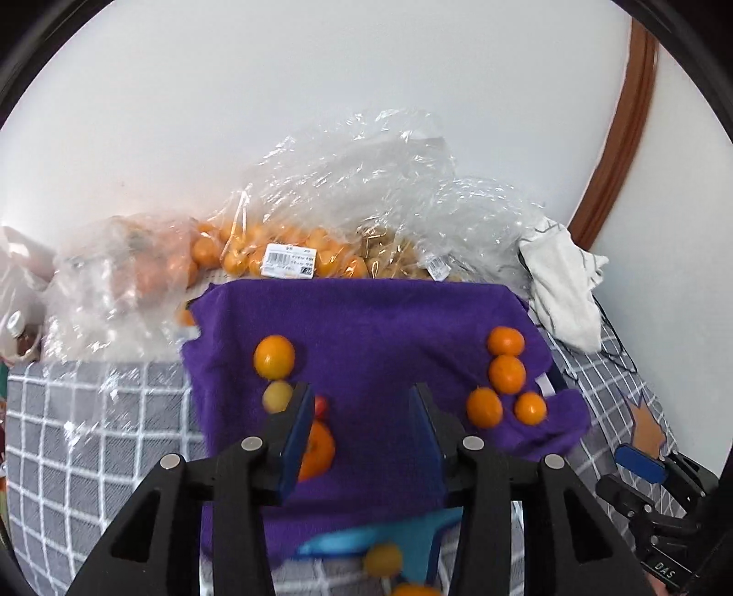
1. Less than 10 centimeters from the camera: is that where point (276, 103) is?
No.
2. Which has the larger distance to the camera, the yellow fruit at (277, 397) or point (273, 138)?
Point (273, 138) is the more distant one.
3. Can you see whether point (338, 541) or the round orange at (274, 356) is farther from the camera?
the round orange at (274, 356)
